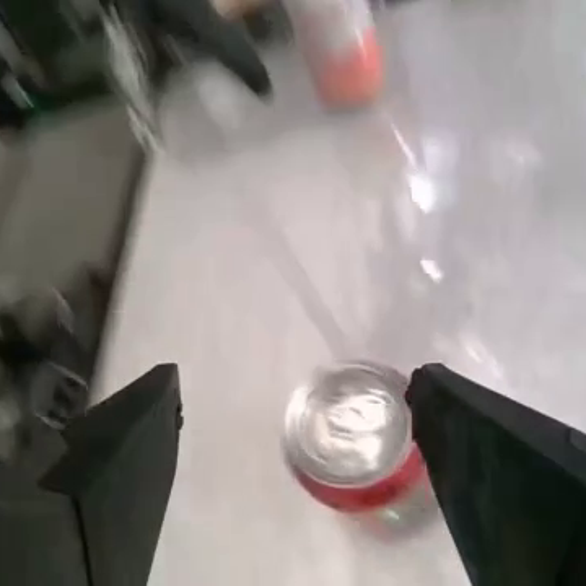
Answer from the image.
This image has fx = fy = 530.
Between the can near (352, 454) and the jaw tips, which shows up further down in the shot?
The can near (352, 454).
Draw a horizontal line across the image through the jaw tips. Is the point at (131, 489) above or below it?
Below.
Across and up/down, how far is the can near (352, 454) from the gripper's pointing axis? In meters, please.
0.029 metres right, 0.081 metres down.
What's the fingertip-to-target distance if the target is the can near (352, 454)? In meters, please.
0.118 metres.
